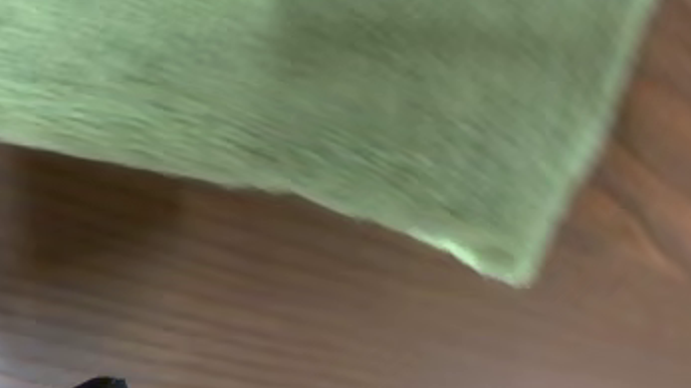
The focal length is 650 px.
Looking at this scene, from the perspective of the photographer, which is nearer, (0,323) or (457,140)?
(0,323)

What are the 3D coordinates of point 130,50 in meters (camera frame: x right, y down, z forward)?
(-0.040, -0.027, 0.126)

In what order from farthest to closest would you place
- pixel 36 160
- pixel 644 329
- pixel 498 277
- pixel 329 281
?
pixel 644 329 > pixel 498 277 > pixel 329 281 > pixel 36 160

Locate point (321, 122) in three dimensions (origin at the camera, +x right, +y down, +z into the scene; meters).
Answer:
(-0.005, -0.016, 0.144)

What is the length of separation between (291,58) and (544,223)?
84 mm

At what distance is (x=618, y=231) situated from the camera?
0.187 m

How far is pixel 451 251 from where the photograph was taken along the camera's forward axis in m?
0.164

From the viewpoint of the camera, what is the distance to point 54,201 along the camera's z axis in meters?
0.126

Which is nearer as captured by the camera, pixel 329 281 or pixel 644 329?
pixel 329 281

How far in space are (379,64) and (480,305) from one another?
70mm

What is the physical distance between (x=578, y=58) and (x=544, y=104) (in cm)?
1.7

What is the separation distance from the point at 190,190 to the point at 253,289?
0.086 ft

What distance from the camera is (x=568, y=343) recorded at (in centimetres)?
18.8

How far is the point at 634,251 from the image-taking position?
0.192 m

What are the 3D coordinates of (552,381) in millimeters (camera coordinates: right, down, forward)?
(62, 56, 188)

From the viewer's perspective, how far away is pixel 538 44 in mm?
163

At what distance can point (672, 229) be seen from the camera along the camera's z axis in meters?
0.198

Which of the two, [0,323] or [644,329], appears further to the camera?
[644,329]

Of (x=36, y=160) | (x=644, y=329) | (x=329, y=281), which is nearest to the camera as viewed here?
(x=36, y=160)

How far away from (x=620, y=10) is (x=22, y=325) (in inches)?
6.38

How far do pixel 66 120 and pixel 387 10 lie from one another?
0.227 feet

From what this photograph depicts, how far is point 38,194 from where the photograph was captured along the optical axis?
125 millimetres

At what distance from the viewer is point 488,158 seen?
16.3cm
